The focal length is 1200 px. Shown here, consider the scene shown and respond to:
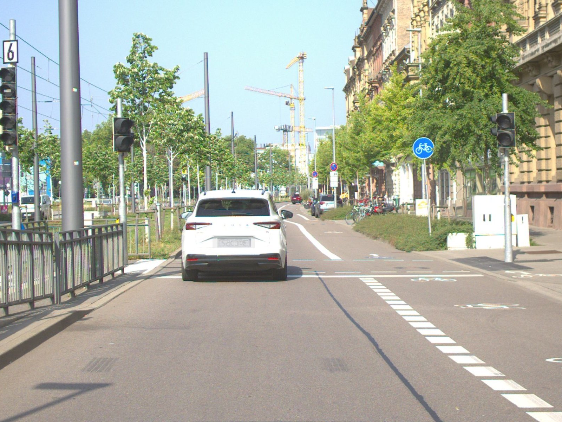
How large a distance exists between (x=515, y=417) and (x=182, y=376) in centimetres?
288

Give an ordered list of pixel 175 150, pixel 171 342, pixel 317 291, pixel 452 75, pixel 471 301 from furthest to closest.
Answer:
pixel 175 150 > pixel 452 75 > pixel 317 291 > pixel 471 301 > pixel 171 342

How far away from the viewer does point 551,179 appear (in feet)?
150

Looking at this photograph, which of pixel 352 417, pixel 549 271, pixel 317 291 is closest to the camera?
pixel 352 417

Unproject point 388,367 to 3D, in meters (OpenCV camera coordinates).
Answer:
(0.93, 1.34, 10.39)

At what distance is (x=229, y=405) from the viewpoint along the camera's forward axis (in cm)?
852

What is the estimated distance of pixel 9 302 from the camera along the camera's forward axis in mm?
13045

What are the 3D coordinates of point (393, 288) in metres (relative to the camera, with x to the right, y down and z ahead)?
(1.74, 1.19, 18.55)

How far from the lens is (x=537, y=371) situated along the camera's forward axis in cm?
1024

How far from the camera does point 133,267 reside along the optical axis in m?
23.3

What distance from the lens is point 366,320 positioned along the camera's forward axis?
1413cm

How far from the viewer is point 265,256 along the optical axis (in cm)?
1953

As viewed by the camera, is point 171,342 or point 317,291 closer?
point 171,342

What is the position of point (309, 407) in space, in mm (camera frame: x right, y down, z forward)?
(200, 1355, 8365)

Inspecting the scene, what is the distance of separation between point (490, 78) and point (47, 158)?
41267 millimetres

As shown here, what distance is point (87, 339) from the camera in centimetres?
1221

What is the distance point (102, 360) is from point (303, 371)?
6.38ft

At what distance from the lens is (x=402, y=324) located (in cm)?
1354

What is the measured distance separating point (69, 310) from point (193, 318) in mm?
1457

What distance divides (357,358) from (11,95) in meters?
11.4

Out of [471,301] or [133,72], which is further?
[133,72]

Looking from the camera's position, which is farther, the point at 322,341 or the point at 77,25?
the point at 77,25

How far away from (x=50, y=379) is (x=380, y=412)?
2826 mm
